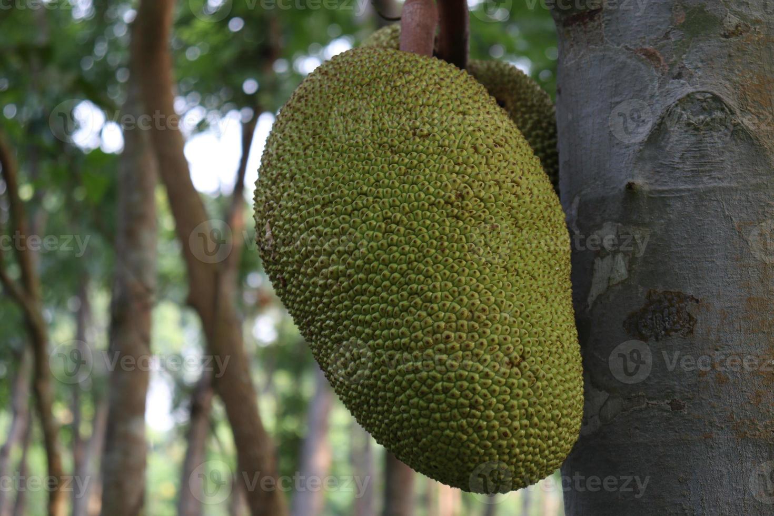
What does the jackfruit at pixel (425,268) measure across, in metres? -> 0.229 metres
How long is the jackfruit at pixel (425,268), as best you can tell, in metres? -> 0.370 metres
